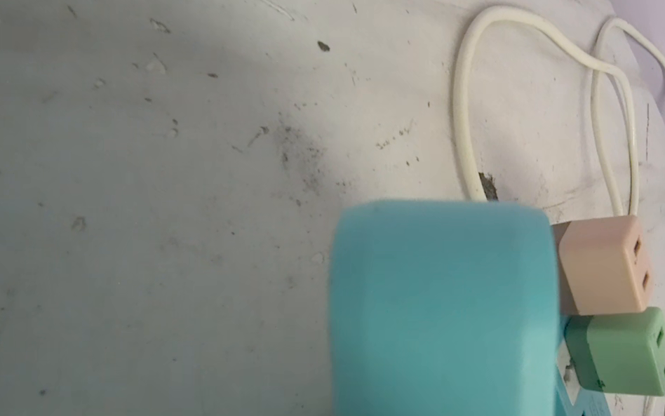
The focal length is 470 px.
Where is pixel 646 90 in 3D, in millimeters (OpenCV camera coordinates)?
(362, -132, 501)

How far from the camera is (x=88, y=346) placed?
12.8cm

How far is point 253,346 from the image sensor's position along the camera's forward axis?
0.152 m

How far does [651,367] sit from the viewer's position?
7.65 inches

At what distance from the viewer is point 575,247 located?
20.0 centimetres

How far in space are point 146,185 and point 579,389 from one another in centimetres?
22.6

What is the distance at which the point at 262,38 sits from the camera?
6.89 inches

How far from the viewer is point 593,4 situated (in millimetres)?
406

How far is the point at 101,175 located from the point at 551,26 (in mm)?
296

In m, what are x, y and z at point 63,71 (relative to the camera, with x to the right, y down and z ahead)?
(-0.060, -0.028, 0.137)

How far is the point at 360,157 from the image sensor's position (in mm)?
194

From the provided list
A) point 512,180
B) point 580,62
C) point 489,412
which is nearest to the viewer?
point 489,412

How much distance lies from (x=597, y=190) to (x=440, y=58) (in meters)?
0.215

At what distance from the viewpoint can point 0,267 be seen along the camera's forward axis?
0.122 metres

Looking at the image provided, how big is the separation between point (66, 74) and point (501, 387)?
126 millimetres

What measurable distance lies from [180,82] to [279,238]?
0.049m

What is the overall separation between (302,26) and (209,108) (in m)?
0.051

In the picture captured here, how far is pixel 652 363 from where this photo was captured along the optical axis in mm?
193

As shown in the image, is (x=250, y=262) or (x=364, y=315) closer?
(x=364, y=315)

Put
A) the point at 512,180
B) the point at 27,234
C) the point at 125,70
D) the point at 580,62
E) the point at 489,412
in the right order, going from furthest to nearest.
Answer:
the point at 580,62 → the point at 512,180 → the point at 125,70 → the point at 27,234 → the point at 489,412

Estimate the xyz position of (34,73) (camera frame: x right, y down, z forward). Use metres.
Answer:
(-0.065, -0.027, 0.134)

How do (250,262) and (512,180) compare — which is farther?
(512,180)

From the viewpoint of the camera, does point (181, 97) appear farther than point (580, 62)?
No
